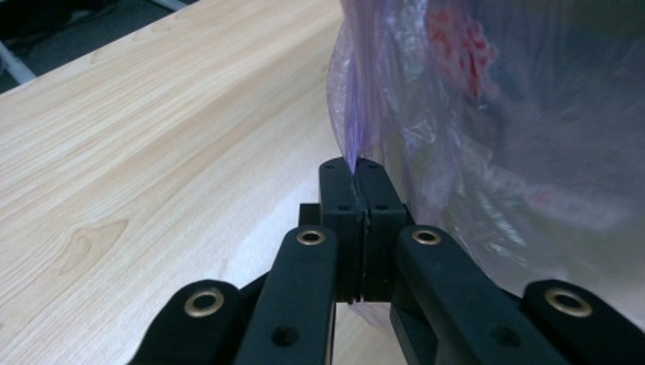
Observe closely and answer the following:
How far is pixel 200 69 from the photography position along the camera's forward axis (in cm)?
26.6

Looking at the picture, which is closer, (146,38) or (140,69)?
(140,69)

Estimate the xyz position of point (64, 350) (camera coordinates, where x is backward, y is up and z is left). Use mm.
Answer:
(-142, -72, 111)

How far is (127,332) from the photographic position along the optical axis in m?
0.14

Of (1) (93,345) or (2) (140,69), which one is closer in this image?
(1) (93,345)

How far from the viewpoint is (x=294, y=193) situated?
0.19 metres

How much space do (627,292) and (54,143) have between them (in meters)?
0.33

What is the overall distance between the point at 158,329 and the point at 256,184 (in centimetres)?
14.2

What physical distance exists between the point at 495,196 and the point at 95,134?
0.26 meters

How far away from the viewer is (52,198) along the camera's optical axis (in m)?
0.19

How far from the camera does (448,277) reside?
0.207 feet

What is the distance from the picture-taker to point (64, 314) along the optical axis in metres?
0.15

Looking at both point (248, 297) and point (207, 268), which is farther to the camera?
point (207, 268)

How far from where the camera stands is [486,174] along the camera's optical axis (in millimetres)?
198

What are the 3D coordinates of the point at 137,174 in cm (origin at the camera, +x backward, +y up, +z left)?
(-20.1, 0.5, 11.3)

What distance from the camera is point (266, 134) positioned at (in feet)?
0.71

